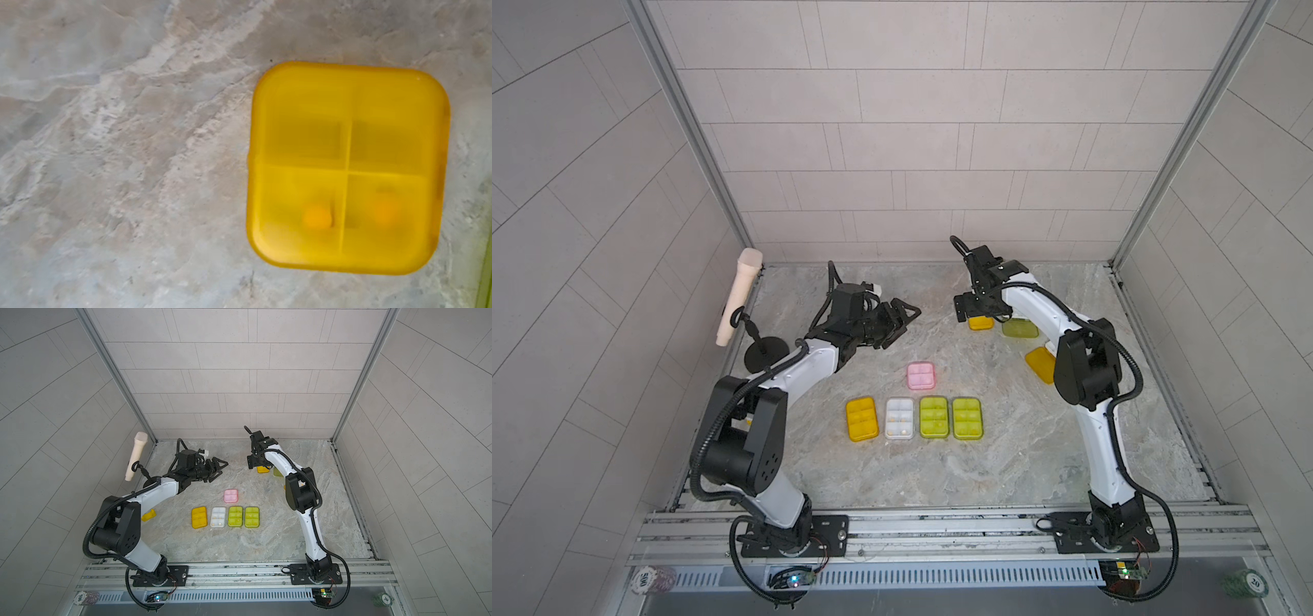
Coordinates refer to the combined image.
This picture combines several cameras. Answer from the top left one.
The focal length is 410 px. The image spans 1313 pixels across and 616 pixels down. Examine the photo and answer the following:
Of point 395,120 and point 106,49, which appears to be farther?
point 106,49

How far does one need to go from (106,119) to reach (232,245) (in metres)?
0.07

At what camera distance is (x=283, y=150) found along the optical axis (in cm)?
15.3

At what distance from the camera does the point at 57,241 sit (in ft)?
0.61

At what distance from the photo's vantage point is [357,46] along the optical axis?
6.35 inches

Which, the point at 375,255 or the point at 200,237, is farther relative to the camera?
the point at 200,237

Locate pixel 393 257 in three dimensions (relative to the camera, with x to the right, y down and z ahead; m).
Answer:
(0.056, 0.036, 0.154)

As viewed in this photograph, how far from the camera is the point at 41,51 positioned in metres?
0.17

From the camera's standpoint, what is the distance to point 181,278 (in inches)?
7.27

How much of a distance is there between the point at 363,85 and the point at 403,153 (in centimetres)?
2.8

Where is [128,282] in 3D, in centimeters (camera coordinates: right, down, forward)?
(-4.9, 5.0, 18.7)

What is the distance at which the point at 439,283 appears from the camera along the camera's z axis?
0.574 ft

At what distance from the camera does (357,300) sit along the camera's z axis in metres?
0.18

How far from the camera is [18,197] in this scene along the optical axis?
185 mm

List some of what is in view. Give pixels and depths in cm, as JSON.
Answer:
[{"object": "small square orange pillbox", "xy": [348, 167], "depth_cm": 15.0}]

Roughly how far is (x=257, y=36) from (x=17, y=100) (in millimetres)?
103

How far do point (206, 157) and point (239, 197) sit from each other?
21 millimetres

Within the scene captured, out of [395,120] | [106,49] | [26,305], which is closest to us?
[395,120]
